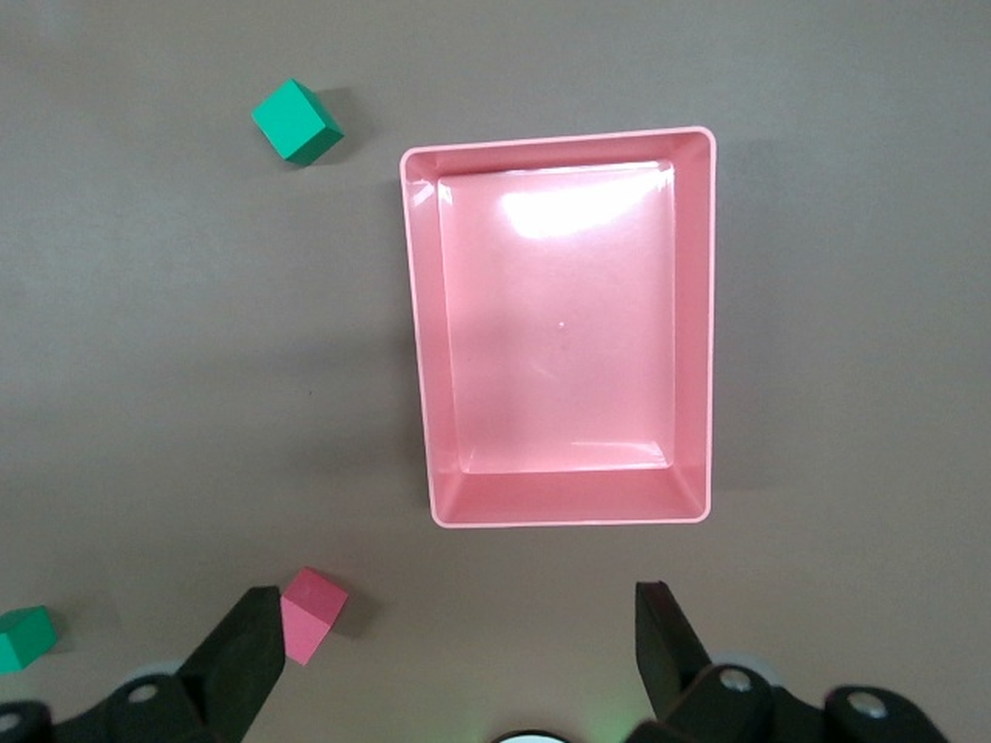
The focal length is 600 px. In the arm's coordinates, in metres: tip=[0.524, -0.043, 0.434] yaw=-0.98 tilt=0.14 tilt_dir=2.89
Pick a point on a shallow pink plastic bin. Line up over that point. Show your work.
Shallow pink plastic bin: at (562, 256)
Spot straight below the gripper: (530, 341)
Offset right in the image: about 0.030 m
Offset up in the image: about 0.082 m
Image right, in the arm's axes = (cos(yaw), sin(yaw)) = (cos(-0.98), sin(-0.98)) = (0.557, -0.830)
Image up, in the arm's axes = (-sin(yaw), cos(yaw)) = (0.830, 0.557)
Move = offset right * image right + offset up * image up = 0.030 * (0.557, -0.830) + 0.082 * (0.830, 0.557) = (0.085, 0.021) m
Goal = tip + move = (0.524, -0.043) + (0.085, 0.021) = (0.609, -0.022) m
Length of the move = sqrt(0.085^2 + 0.021^2) = 0.088 m
Lined up before moving (within 0.02 m)? 0.088 >= 0.02, so no
